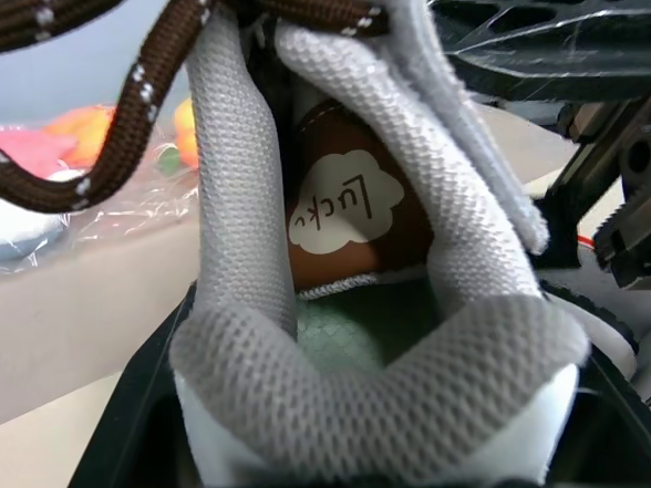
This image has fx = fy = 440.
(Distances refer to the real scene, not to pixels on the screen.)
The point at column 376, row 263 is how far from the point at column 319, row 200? 1.5 cm
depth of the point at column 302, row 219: 8.0 cm
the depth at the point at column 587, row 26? 6.6 cm
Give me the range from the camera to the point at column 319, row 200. 7.8 cm
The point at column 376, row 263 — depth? 7.6 cm
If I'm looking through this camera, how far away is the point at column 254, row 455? 5.4 cm
